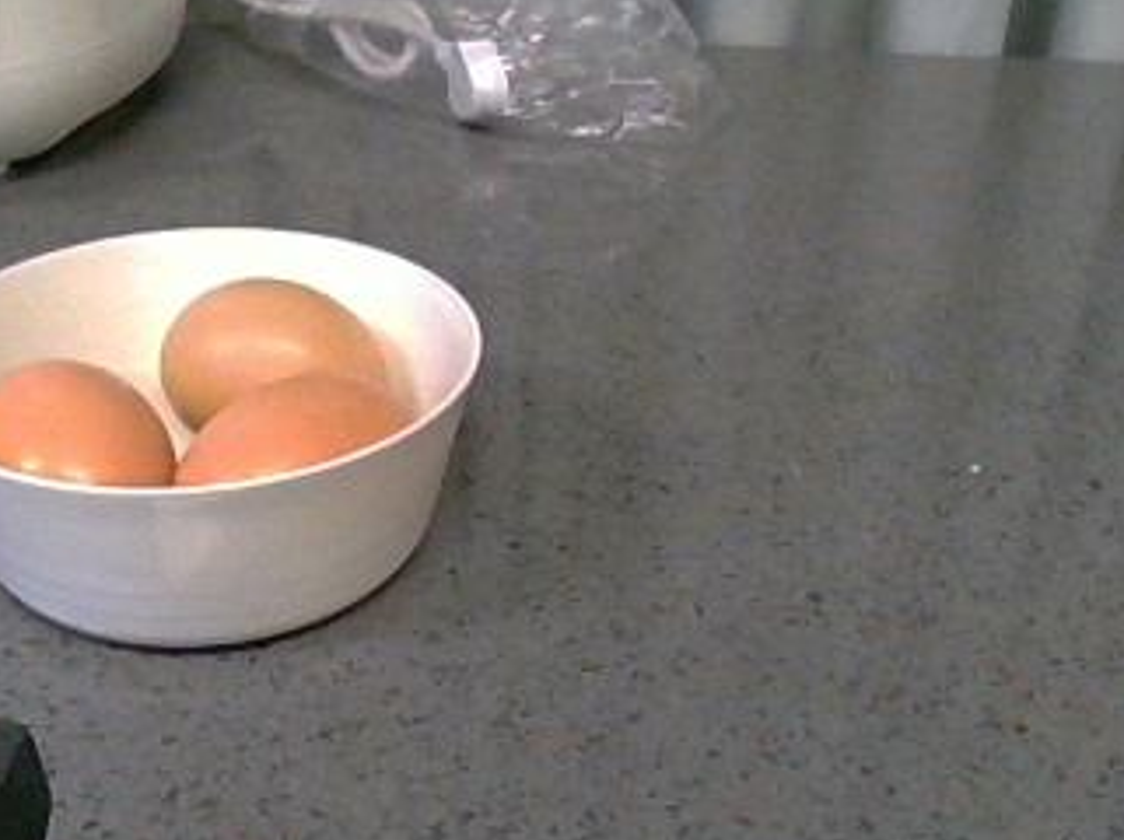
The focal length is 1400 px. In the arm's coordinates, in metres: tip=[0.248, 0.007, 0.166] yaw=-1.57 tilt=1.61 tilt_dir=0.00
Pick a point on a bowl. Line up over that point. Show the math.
Bowl: at (194, 558)
Where the gripper would land: below the picture
Offset right in the picture ≈ -0.059 m
Offset up in the picture ≈ 0.134 m
Picture right, in the arm's axes = (cos(yaw), sin(yaw)) = (cos(-1.57), sin(-1.57)) = (0.001, -1.000)
Picture up, in the arm's axes = (-sin(yaw), cos(yaw)) = (1.000, 0.001)
Move = offset right × picture right + offset up × picture up = -0.059 × (0.001, -1.000) + 0.134 × (1.000, 0.001) = (0.134, 0.059) m
Target = tip + move = (0.248, 0.007) + (0.134, 0.059) = (0.382, 0.066) m
Length of the move = √(0.134² + 0.059²) = 0.146 m
Lined up already (within 0.02 m)? 0.146 ≥ 0.02, so no
